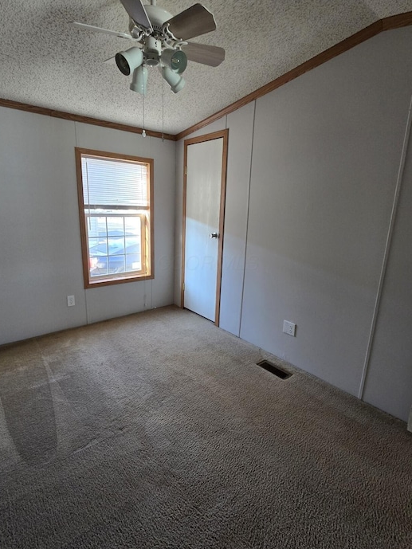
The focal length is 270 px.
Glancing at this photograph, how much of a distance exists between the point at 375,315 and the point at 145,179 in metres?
2.91

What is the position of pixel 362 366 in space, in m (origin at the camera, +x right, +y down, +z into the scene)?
(1.19, 0.70, 2.09)

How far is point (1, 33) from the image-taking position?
1591 millimetres

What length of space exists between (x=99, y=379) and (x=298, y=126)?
269 cm

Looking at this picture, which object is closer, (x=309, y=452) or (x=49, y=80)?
(x=309, y=452)

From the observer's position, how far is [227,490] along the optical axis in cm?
146

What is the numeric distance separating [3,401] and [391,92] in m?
3.43

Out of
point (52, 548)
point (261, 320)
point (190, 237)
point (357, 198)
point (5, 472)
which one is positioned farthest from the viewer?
point (190, 237)

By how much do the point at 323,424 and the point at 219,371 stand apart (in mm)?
897

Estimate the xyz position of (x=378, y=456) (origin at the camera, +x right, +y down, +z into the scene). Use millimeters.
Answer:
(1039, 1090, 1679)

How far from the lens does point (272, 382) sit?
2.34m

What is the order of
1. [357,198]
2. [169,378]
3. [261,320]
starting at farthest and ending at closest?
[261,320], [169,378], [357,198]

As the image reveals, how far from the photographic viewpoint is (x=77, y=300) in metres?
3.18

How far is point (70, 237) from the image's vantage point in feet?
9.81

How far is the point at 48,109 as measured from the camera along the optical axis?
8.52 feet

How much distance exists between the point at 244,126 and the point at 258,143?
0.27 metres

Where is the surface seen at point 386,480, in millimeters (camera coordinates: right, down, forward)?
(987, 1126, 1538)

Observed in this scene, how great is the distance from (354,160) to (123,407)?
96.3 inches

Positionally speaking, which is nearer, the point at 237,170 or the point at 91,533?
the point at 91,533

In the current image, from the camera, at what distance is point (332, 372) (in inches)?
90.1

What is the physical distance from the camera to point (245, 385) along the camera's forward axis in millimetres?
2304

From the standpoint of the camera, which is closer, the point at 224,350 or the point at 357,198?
the point at 357,198

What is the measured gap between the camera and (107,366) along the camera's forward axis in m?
2.49
